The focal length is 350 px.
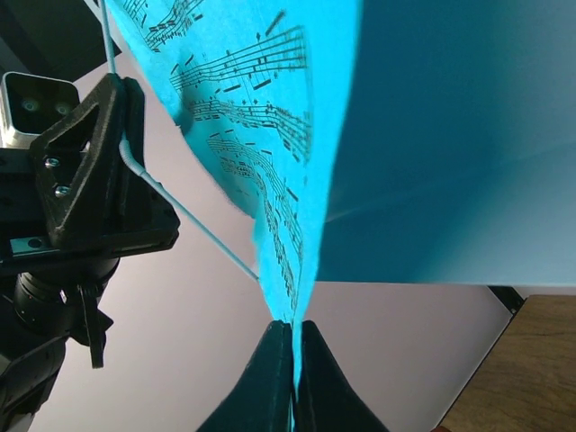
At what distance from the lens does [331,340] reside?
68.1 cm

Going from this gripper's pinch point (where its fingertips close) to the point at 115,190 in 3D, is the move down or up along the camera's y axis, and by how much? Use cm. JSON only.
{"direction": "up", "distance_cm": 4.8}

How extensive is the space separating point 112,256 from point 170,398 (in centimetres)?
48.7

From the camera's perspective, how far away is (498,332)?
773 mm

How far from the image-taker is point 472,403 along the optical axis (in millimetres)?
618

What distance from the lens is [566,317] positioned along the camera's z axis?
2.032 ft

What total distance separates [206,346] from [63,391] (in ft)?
0.764

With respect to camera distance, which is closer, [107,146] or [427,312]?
[107,146]

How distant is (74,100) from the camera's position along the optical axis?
24.0 centimetres

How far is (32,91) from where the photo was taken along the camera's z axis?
22.3 centimetres

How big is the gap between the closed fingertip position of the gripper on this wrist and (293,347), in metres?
0.018

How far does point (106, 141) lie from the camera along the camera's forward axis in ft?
0.543

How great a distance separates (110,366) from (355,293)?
0.465m

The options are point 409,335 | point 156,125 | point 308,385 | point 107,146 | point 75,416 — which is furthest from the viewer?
point 409,335

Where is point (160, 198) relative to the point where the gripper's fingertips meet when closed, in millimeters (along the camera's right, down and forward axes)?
(-82, -46, 129)

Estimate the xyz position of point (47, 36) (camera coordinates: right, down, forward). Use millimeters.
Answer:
(-1770, -1329, 2573)

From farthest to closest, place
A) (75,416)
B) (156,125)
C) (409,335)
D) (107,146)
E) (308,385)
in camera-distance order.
(409,335) > (156,125) > (75,416) > (107,146) > (308,385)

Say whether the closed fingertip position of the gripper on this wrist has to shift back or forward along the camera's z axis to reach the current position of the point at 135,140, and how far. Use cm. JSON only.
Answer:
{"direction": "forward", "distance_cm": 7.7}

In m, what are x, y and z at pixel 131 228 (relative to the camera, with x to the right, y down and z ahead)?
(-0.088, 0.007, 0.199)

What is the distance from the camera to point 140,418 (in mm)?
580

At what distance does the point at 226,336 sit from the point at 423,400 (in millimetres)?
420

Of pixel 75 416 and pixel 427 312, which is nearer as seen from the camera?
pixel 75 416

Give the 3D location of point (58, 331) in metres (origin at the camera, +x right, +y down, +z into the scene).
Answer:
(-0.170, 0.086, 0.259)

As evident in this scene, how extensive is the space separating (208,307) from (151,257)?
13.6cm

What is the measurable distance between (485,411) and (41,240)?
69.2 centimetres

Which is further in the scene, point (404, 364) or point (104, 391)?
point (404, 364)

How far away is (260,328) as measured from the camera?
65.2cm
